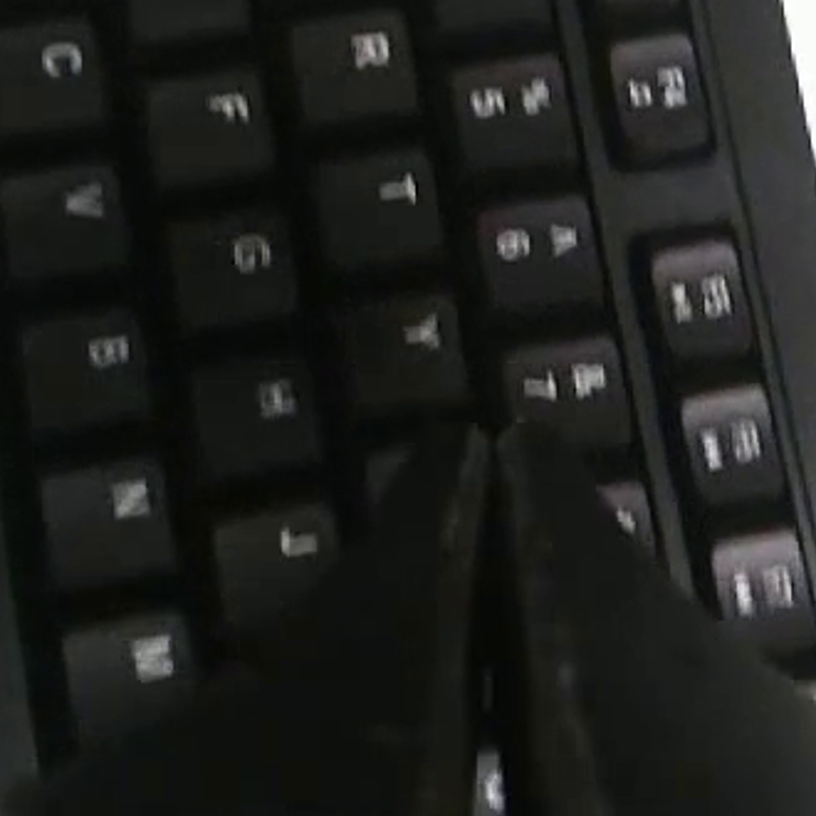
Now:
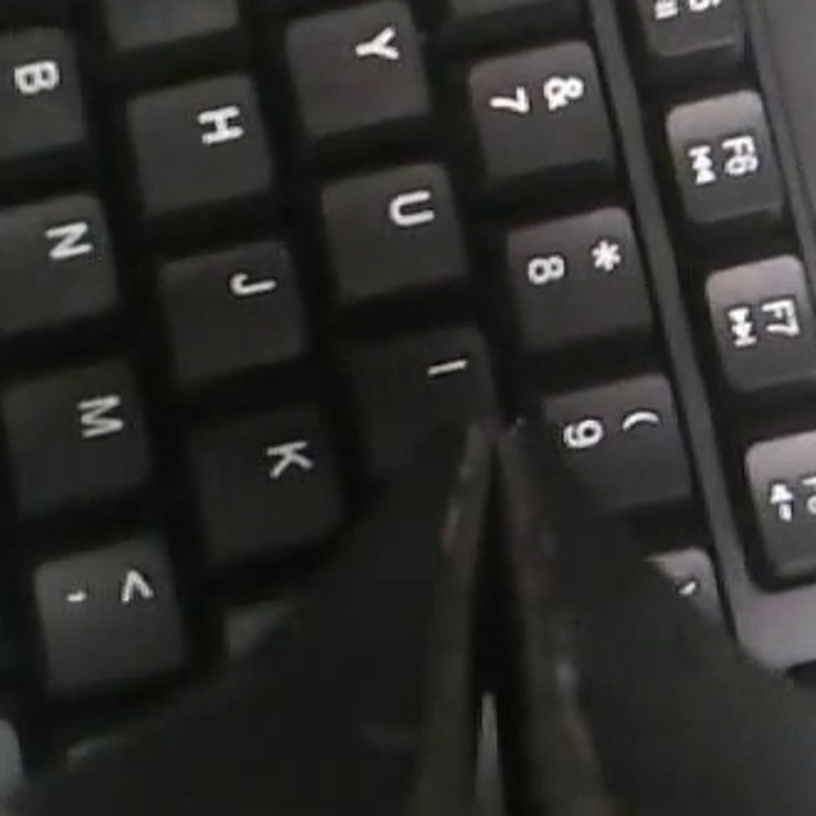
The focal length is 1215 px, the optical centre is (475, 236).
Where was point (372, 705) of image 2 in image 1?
on the gripper
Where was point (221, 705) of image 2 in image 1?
on the gripper
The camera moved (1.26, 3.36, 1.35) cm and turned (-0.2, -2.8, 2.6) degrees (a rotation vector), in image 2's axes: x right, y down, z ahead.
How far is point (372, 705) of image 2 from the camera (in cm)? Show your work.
Same point in image 1: it moves with the camera, so can't triangulate
Depth ≈ 6.7 cm
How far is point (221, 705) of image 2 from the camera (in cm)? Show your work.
Same point in image 1: it moves with the camera, so can't triangulate
Depth ≈ 6.7 cm
